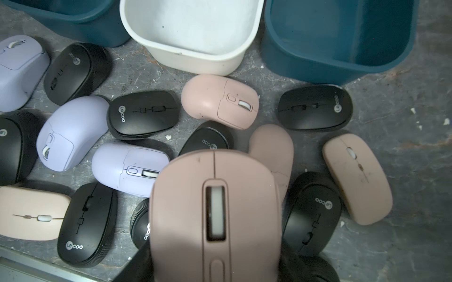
<question>Before I go further, how long is the pink mouse seen at <217, 98>? Use centimeters.</question>
<answer>approximately 10.7 cm</answer>
<question>What's the camera's distance to the pink mouse seen at <217, 98>? Use centimeters.</question>
<answer>approximately 20.0 cm</answer>
